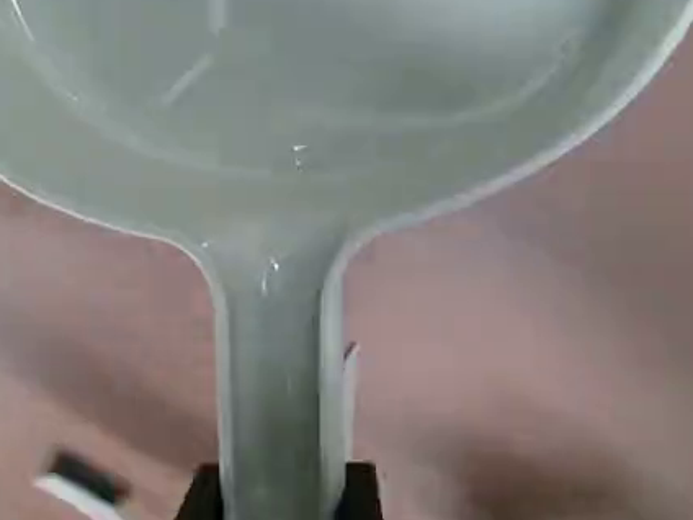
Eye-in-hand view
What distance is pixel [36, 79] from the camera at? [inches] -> Looks like 7.7 inches.
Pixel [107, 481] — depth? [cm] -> The depth is 112.6 centimeters.
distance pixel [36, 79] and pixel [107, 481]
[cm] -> Somewhere around 109.2 centimeters.
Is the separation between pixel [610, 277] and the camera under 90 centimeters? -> yes
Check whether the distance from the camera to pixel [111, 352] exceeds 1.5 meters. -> no
